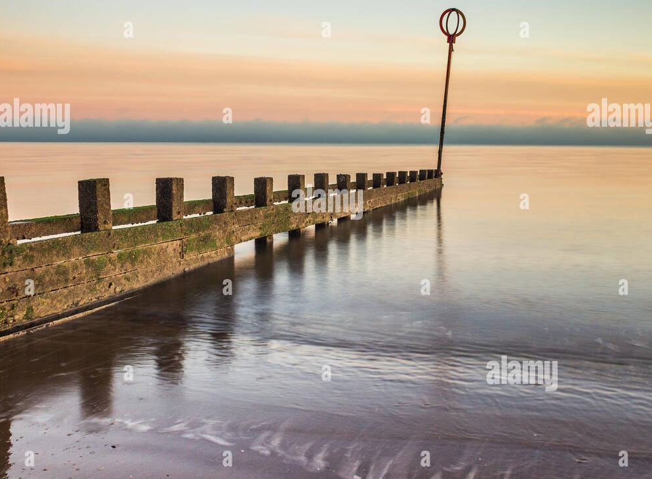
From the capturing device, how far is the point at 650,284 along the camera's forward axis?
461 inches

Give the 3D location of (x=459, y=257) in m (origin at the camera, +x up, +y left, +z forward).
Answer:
(-0.39, -2.85, 14.74)

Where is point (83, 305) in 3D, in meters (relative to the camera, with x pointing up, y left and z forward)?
(-0.85, 3.09, 8.83)

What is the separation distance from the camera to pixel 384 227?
19.5 m

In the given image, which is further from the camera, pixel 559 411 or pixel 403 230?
pixel 403 230

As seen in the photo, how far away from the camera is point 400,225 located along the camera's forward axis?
2029cm

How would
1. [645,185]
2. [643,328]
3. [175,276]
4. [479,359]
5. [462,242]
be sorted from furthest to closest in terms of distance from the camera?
1. [645,185]
2. [462,242]
3. [175,276]
4. [643,328]
5. [479,359]

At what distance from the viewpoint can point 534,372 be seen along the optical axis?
21.7 ft

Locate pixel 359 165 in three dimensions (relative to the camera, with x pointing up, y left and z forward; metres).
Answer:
(8.23, -3.77, 76.54)

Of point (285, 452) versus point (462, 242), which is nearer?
point (285, 452)

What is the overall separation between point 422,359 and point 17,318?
445 cm

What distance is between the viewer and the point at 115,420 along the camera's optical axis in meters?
5.25

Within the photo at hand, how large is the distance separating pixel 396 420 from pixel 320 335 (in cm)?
285

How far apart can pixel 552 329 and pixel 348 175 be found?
1381 centimetres

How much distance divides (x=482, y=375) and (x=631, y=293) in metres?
5.39

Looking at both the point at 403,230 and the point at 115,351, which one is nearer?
the point at 115,351

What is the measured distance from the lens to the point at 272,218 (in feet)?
49.2

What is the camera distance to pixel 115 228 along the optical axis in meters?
9.53

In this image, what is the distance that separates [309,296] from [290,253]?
14.1 feet

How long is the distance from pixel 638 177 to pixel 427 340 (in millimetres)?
51691

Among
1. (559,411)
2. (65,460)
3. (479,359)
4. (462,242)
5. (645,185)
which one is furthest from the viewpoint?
(645,185)

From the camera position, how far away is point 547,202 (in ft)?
102

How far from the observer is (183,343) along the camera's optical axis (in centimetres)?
759
